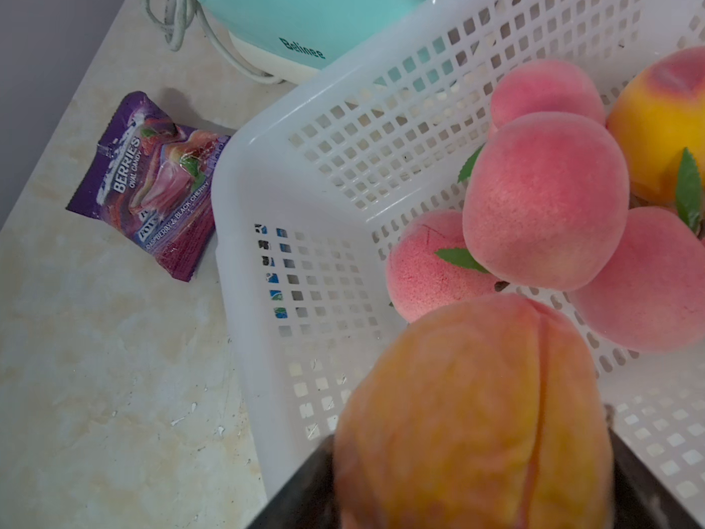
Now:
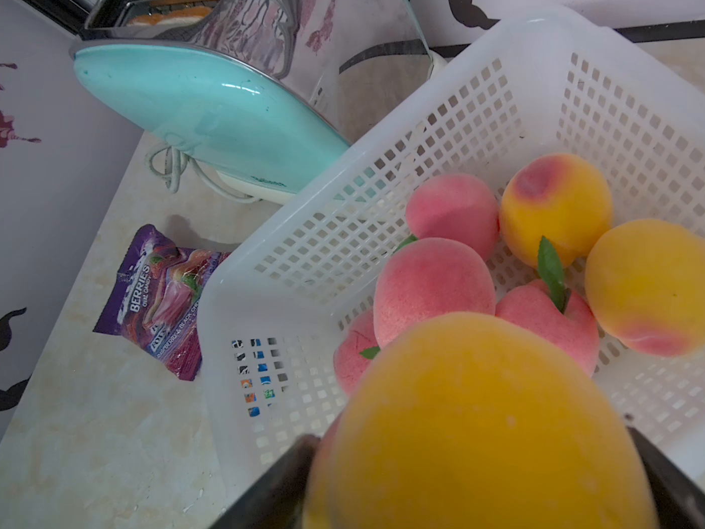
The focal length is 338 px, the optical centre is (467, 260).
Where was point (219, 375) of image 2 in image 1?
[238, 262]
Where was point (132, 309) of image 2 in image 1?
[116, 189]
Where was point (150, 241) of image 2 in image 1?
[141, 111]
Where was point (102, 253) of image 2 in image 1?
[78, 122]
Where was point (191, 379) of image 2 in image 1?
[186, 279]
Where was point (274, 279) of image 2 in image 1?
[309, 160]
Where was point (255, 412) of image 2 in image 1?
[282, 314]
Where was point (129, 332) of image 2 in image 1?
[112, 216]
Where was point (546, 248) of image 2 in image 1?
[687, 163]
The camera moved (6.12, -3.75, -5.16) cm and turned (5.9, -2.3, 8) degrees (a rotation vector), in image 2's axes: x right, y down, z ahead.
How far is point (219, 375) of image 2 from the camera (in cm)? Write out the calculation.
Match in image 1: (238, 262)
Lens distortion: small, but non-square pixels can throw off triangulation
Depth by eye: about 24.1 cm
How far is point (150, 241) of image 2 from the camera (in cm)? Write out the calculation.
Match in image 1: (141, 111)
Lens distortion: small, but non-square pixels can throw off triangulation
Depth by eye: about 41.4 cm
